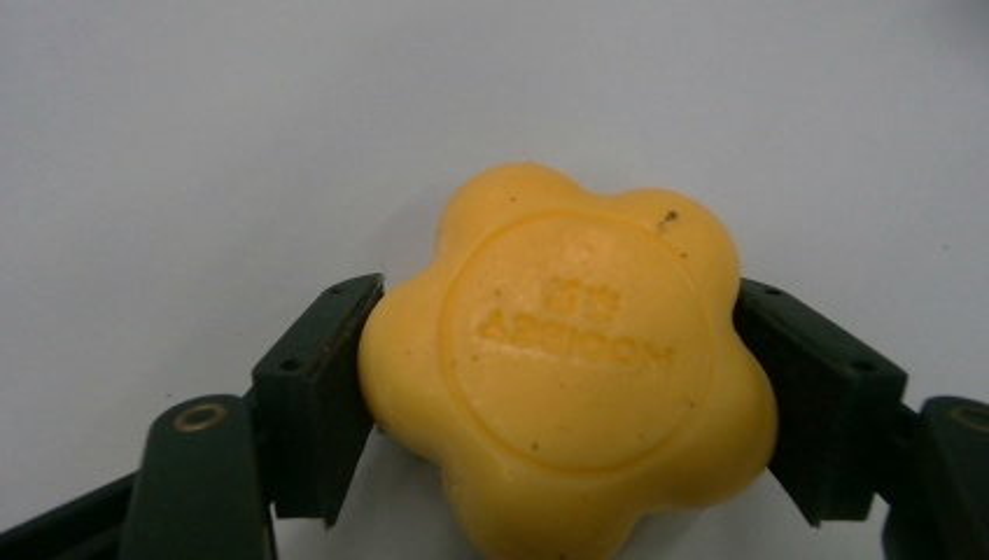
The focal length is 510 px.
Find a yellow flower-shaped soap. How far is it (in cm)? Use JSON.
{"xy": [560, 372], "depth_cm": 6.5}
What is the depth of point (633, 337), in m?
0.066
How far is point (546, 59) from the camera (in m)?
0.130
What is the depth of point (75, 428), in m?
0.104
